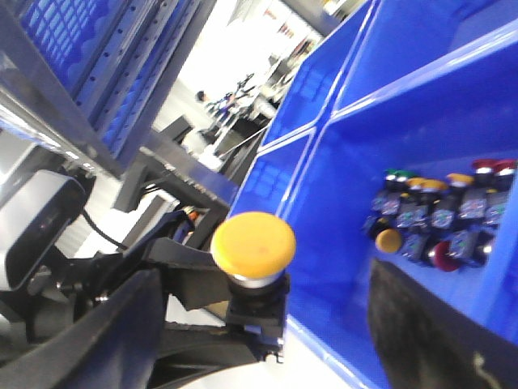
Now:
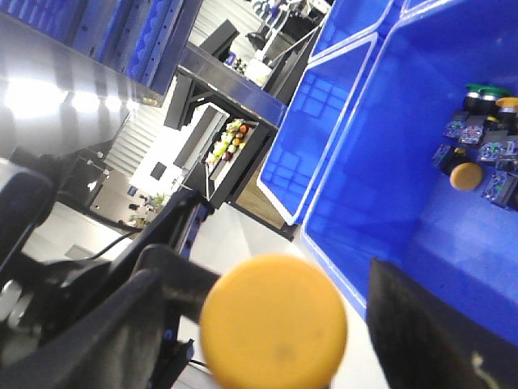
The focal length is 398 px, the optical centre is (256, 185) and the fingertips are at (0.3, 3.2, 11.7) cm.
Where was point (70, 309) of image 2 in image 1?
[99, 276]
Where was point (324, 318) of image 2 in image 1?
[284, 236]
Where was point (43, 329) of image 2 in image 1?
[82, 286]
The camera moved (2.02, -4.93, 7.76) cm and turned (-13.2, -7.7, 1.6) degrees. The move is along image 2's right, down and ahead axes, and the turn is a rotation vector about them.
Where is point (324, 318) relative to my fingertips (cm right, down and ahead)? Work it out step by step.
Same point in image 1: (284, 236)
Lens distortion: small
Corrected for the turn = (284, 236) rotated by (13.2, 7.7, -1.6) degrees = (339, 142)
Disparity in y = 142 − 318 = -176 px
Pixels from centre = 142 − 185 = -43 px
Depth = (focal length × move down − pixels from centre × move ahead) ÷ disparity = (398 × (-4.93) − (-43) × 7.76) ÷ (-176) = (-1962.14 − (-333.68)) ÷ (-176) = -1628.46 ÷ (-176) = 9.3 cm
Right of the camera = (x − centre x) × depth ÷ focal length = (324 − 256) × 9.3 ÷ 398 = 1.6 cm
Down from the camera = (y − centre y) × depth ÷ focal length = (318 − 185) × 9.3 ÷ 398 = 3.1 cm
Offset = (right, down, depth) − fingertips = (1.6, 3.1, 9.3) − (0.3, 3.2, 11.7) = (1.3, -0.1, -2.4) cm
Between the fingers? yes
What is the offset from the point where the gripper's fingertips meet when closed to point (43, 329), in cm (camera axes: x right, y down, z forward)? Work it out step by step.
Same point in image 1: (82, 286)
Lens distortion: small
Corrected for the turn = (82, 286) rotated by (13.2, 7.7, -1.6) degrees = (148, 193)
Disparity in y = 193 − 329 = -136 px
Pixels from centre = 193 − 185 = 8 px
Depth = (focal length × move down − pixels from centre × move ahead) ÷ disparity = (398 × (-4.93) − 8 × 7.76) ÷ (-136) = (-1962.14 − 62.08) ÷ (-136) = -2024.22 ÷ (-136) = 14.9 cm
Right of the camera = (x − centre x) × depth ÷ focal length = (43 − 256) × 14.9 ÷ 398 = -8.0 cm
Down from the camera = (y − centre y) × depth ÷ focal length = (329 − 185) × 14.9 ÷ 398 = 5.4 cm
Offset = (right, down, depth) − fingertips = (-8.0, 5.4, 14.9) − (0.3, 3.2, 11.7) = (-8.3, 2.2, 3.2) cm
Between the fingers? no
